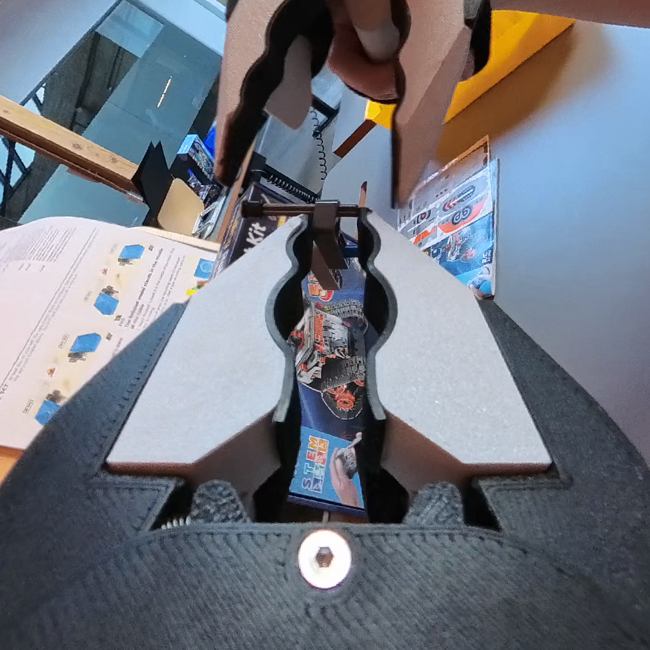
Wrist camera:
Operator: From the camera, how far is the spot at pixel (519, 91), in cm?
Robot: 50.2 cm
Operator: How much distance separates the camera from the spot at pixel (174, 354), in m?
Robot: 0.085 m
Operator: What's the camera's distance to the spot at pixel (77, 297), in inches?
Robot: 20.8 in
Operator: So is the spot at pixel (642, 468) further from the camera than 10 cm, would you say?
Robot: No
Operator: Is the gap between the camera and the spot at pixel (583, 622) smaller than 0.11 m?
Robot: Yes
